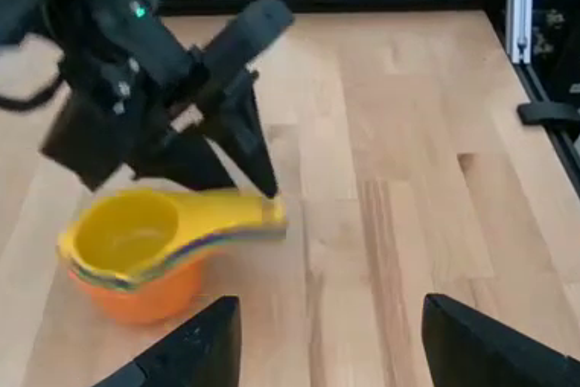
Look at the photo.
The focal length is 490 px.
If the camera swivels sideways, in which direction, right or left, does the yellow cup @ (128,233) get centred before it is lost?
Left.
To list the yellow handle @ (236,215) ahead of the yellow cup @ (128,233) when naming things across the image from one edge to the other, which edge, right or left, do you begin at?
Right.
